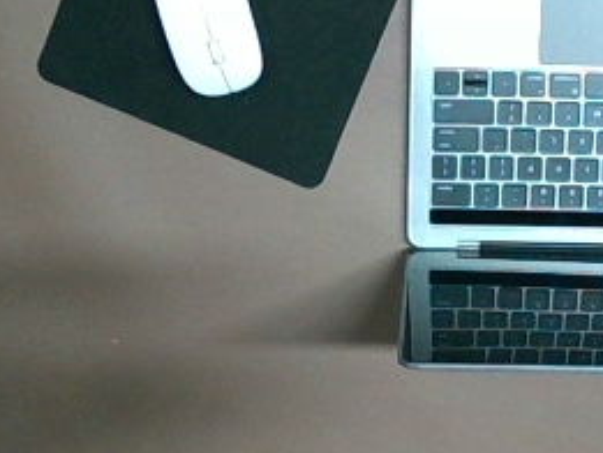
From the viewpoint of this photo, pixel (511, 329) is 0.440 m away.
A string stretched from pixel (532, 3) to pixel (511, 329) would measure 0.235 m.
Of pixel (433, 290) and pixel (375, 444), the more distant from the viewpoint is pixel (375, 444).
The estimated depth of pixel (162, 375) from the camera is 0.638 m.
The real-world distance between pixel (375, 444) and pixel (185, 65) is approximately 0.288 m.
